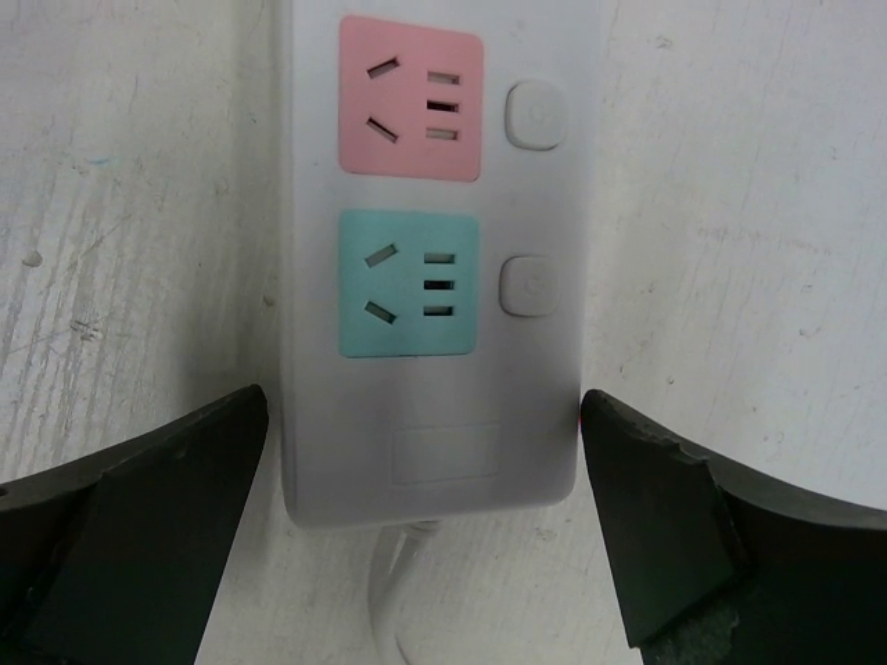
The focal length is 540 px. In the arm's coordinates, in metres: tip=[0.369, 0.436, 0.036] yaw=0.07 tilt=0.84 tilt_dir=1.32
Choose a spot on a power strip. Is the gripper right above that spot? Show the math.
Power strip: at (438, 123)
Where the gripper would land: (420, 401)
Error right in the picture ≈ -0.002 m
Error up in the picture ≈ 0.068 m
Picture right, in the arm's axes = (cos(yaw), sin(yaw)) = (cos(0.07), sin(0.07)) = (0.998, 0.070)
Picture up, in the arm's axes = (-sin(yaw), cos(yaw)) = (-0.070, 0.998)
Move = error right × picture right + error up × picture up = -0.002 × (0.998, 0.070) + 0.068 × (-0.070, 0.998) = (-0.007, 0.068) m
Target = tip + move = (0.369, 0.436) + (-0.007, 0.068) = (0.362, 0.504) m
Distance to move = √((-0.007)² + 0.068²) = 0.068 m
Lined up (within 0.02 m)? 0.068 ≥ 0.02, so no
